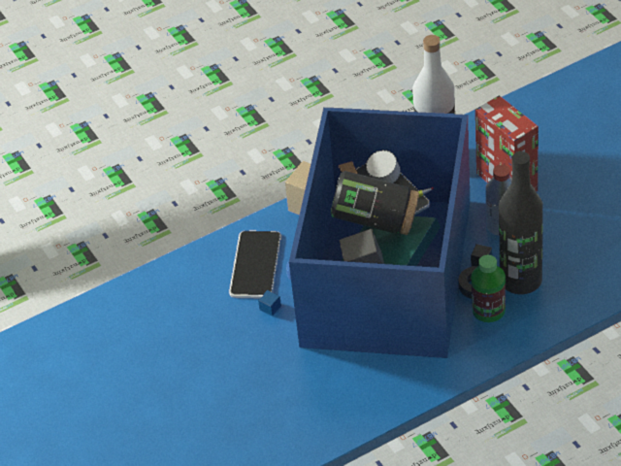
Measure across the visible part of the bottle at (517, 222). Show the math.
True size ≈ 7.5 cm
Edges: (499, 222), (542, 222)
Size in the image = 542 − 499 = 43 px
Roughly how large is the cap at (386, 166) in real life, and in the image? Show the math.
True size ≈ 6.0 cm
Edges: (367, 161), (399, 170)
Size in the image = √((399 − 367)² + (170 − 161)²) = 33 px
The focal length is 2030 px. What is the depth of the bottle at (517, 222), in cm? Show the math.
Distance = focal length × true size ÷ size in the image = 2030 × 7.5 ÷ 43 = 354.1 cm
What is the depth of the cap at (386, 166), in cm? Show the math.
Distance = focal length × true size ÷ size in the image = 2030 × 6.0 ÷ 33 = 369.1 cm
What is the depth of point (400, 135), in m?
3.65
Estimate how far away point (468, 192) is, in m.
3.71
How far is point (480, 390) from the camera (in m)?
3.47
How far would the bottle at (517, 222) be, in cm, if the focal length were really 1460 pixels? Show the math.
Distance = focal length × true size ÷ size in the image = 1460 × 7.5 ÷ 43 = 254.7 cm
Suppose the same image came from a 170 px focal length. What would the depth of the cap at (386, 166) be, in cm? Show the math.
Distance = focal length × true size ÷ size in the image = 170 × 6.0 ÷ 33 = 30.9 cm
